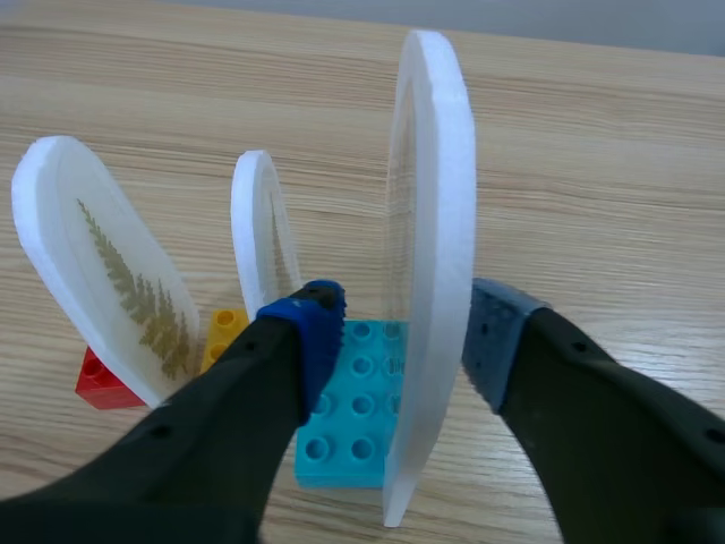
- If you stretched a string from the point at column 475, row 40 straight to the yellow brick located at column 223, row 332, how long would it be, in mm?
- ~349 millimetres.
- Check whether the distance from the camera to the cyan brick located at column 344, row 414 exceeds 62 millimetres. Reply YES or NO.
- YES.
- distance from camera to the white leaf plaque located at column 436, row 204, in mm?
- ~82 millimetres.
- Give me the range from the camera to the yellow brick located at column 223, row 332. Answer in mm.
- ~175 millimetres.
- In terms of distance from the camera, does the brown fern frond located at column 139, row 299 exceed the point at column 632, row 337? Reply YES or NO.
- NO.
- The point at column 616, row 257 and the point at column 127, row 337: which of them is farther from the lens?
- The point at column 616, row 257.
- Please report the distance between the lens and the point at column 424, row 470. Answer in mm.
- ~173 millimetres.
